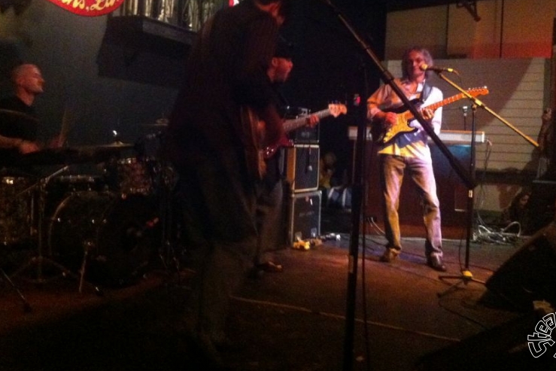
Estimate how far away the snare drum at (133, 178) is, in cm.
423.0
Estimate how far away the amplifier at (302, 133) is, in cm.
571.5
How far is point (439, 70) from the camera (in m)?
4.40
